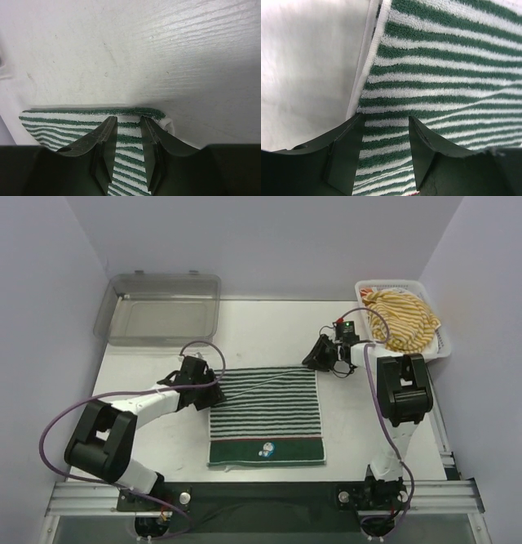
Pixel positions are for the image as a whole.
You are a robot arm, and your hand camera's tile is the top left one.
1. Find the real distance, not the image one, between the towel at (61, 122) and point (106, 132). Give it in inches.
~7.5in
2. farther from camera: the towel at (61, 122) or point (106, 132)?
Farther: the towel at (61, 122)
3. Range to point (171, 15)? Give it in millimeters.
104mm or so.
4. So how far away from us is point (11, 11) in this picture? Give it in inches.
9.2in from the camera.
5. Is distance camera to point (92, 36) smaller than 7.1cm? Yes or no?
no
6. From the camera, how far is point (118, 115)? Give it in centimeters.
The depth is 17.2cm.
